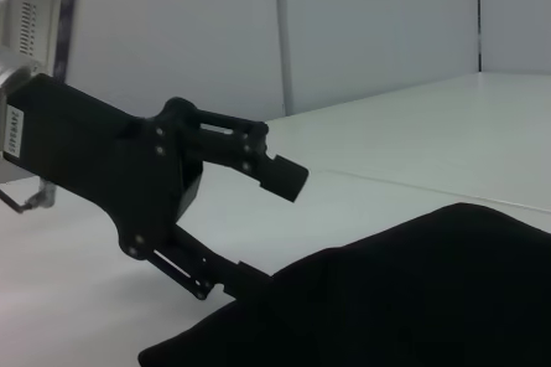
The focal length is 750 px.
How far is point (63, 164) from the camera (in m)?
0.38
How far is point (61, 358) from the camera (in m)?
0.38
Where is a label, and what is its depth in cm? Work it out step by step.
Pixel: (13, 141)
Opposite edges: (12, 155), (15, 108)
Span in the image = √((15 − 12)² + (155 − 108)²) = 47 px
Actual span ≈ 2.5 cm
Distance from the camera = focal length × actual span ÷ span in the image = 750 × 2.5 ÷ 47 = 39.9 cm
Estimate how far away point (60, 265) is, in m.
0.51
